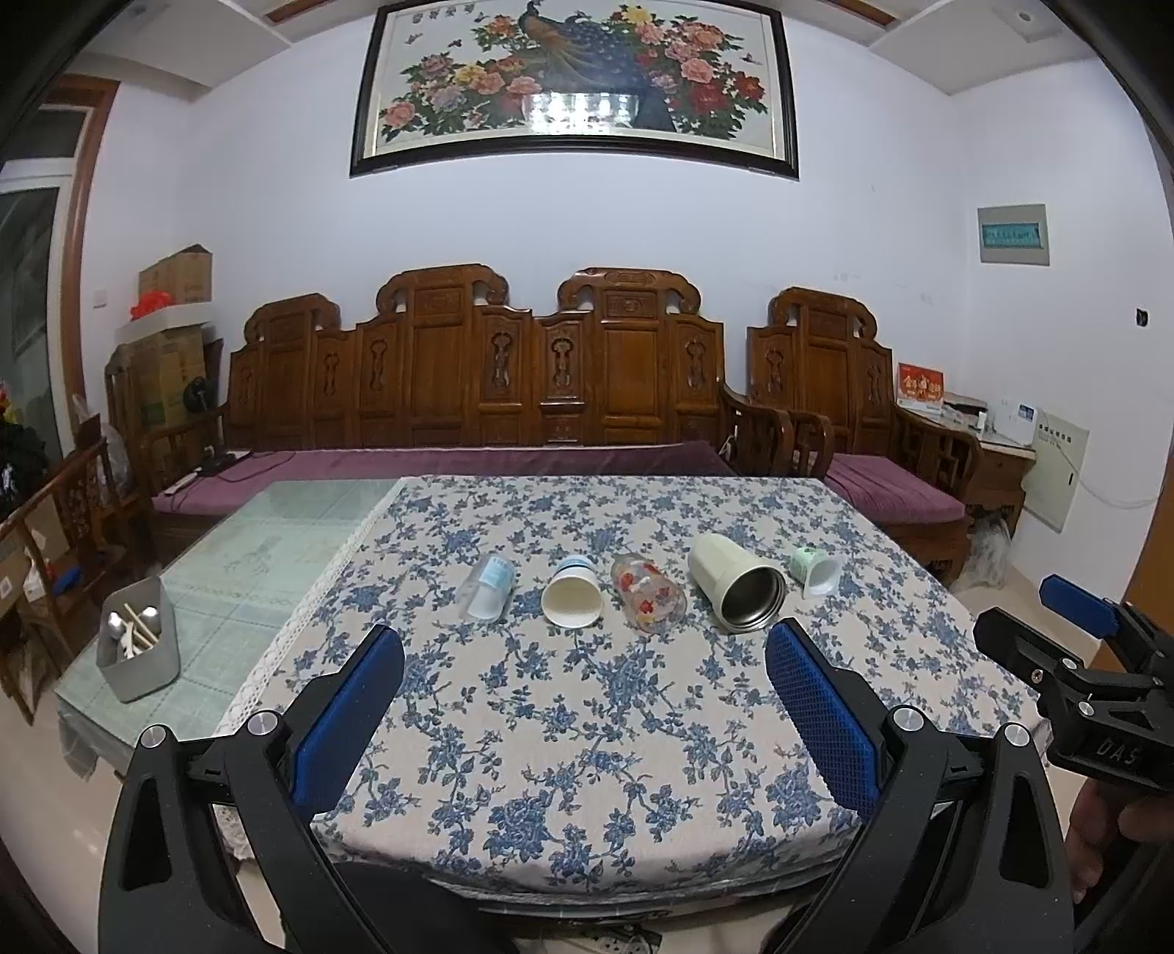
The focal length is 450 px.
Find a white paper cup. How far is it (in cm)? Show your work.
Location: (573, 595)
Opposite edges: (540, 599), (600, 587)
Size in the image = √((600 - 540)² + (599 - 587)²) = 61 px
Real size ≈ 7.1 cm
Depth = focal length × real size / size in the image = 450 × 7.1 / 61 = 52.4 cm
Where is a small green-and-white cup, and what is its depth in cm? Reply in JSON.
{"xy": [817, 571], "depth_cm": 56.7}
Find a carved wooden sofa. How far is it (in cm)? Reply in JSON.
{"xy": [514, 382], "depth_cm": 158.6}
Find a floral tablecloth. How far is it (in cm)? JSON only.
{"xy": [588, 734], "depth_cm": 37.6}
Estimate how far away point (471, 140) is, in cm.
129.9
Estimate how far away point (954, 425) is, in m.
1.368
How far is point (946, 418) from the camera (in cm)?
150.8
